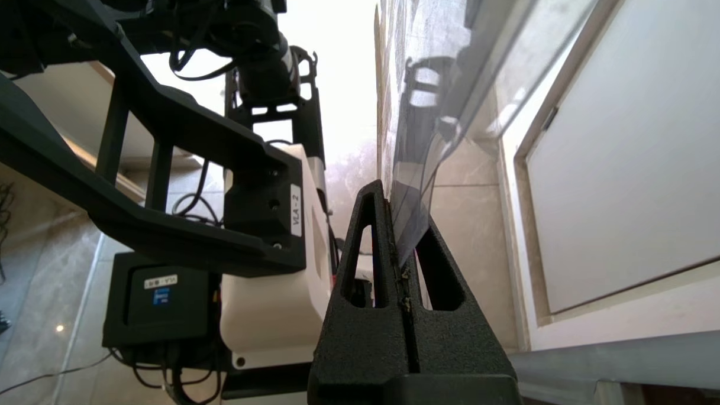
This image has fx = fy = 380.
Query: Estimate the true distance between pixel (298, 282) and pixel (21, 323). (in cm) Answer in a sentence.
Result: The distance separating pixel (298, 282) and pixel (21, 323) is roughly 173.5 centimetres.
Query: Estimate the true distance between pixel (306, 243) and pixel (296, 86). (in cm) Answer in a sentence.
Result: The distance separating pixel (306, 243) and pixel (296, 86) is roughly 40.7 centimetres.
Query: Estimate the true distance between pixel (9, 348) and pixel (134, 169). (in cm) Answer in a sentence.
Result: The distance separating pixel (9, 348) and pixel (134, 169) is roughly 79.0 centimetres.
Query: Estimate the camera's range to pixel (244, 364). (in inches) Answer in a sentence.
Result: The z-distance from the camera to pixel (244, 364) is 18.9 inches.
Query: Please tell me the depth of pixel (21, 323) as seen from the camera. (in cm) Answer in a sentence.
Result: In camera coordinates, pixel (21, 323) has a depth of 142.7 centimetres.
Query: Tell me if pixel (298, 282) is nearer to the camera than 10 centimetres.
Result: No.
